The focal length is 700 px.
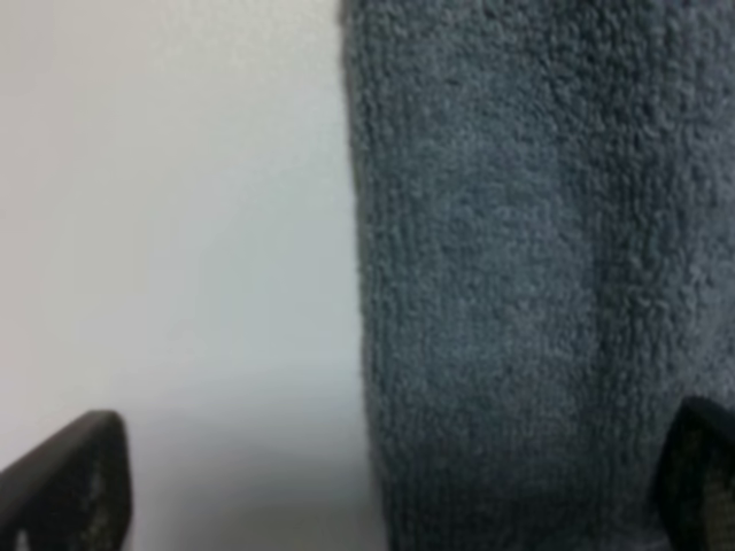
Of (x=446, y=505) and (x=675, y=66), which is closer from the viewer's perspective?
(x=675, y=66)

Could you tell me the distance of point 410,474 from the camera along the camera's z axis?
0.12m

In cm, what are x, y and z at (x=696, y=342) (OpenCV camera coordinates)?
(5.1, 1.0, 11.0)

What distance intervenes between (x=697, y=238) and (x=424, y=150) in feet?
0.14

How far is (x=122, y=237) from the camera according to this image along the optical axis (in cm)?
11.2

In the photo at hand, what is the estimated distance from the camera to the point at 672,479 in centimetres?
11.1

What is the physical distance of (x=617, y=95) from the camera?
0.341 feet

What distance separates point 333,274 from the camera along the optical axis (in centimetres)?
11.5

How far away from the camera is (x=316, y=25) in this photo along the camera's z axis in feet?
0.35

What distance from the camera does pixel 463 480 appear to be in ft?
0.40

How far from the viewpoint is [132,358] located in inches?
4.59

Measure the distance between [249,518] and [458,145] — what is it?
0.242 ft

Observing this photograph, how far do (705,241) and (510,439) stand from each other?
0.147 feet

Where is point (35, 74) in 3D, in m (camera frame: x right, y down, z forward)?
(-0.051, -0.031, 0.106)

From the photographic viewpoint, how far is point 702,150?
0.336 feet

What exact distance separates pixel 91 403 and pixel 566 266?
8.2 cm

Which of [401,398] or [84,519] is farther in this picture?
[401,398]

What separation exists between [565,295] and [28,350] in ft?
0.29

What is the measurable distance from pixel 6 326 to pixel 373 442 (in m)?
0.06

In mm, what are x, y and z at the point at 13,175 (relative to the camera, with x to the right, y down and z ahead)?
(-55, -16, 109)
